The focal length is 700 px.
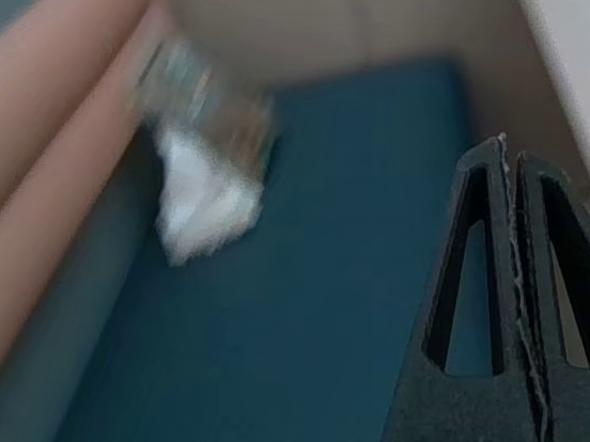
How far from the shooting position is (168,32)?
1.31m

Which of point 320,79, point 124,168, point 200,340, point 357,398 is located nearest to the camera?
point 357,398

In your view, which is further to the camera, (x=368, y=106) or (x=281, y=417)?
(x=368, y=106)

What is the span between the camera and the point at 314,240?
1072 millimetres

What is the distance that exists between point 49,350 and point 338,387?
1.238 ft

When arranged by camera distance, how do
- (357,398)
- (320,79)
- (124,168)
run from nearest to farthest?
1. (357,398)
2. (124,168)
3. (320,79)

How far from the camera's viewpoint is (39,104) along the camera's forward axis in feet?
3.09

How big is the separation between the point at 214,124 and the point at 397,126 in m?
0.33

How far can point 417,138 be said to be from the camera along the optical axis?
1.23m

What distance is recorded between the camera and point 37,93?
940mm

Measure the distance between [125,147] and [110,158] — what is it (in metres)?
0.06

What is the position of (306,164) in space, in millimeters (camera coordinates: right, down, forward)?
(25, -102, 1267)

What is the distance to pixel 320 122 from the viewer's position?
1.38 metres

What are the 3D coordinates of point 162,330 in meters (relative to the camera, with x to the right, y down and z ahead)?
(-0.174, 0.149, 1.018)

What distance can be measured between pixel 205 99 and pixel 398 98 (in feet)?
1.27

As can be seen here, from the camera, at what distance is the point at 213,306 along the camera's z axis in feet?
3.35

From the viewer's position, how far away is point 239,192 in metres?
1.16

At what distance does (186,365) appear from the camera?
0.94 metres

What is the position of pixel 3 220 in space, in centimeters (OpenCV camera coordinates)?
(-31.6, -0.2, 85.5)

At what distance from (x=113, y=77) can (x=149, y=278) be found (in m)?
0.31

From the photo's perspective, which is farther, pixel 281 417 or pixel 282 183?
pixel 282 183

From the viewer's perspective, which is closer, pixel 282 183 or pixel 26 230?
pixel 26 230

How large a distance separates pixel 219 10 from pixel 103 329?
0.81 metres
